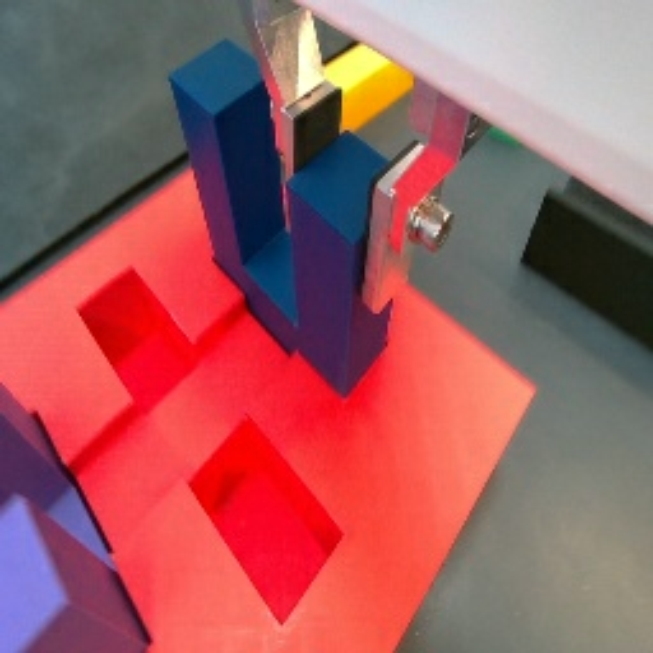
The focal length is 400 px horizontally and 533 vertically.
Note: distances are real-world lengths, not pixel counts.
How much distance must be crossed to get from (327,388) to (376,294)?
0.210 ft

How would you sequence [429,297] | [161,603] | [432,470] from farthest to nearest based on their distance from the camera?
[429,297] > [432,470] > [161,603]

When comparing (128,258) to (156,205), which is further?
(156,205)

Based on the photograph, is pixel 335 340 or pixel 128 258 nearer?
pixel 335 340

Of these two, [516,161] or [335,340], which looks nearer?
[335,340]

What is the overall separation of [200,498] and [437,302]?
0.602 feet

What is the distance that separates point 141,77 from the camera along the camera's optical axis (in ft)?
1.134

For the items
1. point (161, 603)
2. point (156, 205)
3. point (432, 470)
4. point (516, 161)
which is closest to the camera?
point (161, 603)

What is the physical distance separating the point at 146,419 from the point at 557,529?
21.3 centimetres

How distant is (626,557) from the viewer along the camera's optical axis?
0.199 metres

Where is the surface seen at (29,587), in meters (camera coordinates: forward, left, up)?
(0.099, 0.072, -0.048)

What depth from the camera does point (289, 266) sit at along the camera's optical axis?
0.685 feet

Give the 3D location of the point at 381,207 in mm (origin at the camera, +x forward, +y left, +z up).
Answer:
(114, -18, 26)

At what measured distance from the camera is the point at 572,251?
265 millimetres

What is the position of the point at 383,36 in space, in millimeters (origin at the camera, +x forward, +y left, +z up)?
(76, -12, 42)

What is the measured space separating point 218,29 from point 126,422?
0.314m

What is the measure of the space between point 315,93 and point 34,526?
12.8 centimetres

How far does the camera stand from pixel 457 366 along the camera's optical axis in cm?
19.2

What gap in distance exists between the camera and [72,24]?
319 millimetres

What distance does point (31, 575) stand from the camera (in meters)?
0.100

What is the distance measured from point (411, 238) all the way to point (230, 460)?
12.7 cm

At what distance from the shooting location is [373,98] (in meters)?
0.387

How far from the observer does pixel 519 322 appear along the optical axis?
272 millimetres
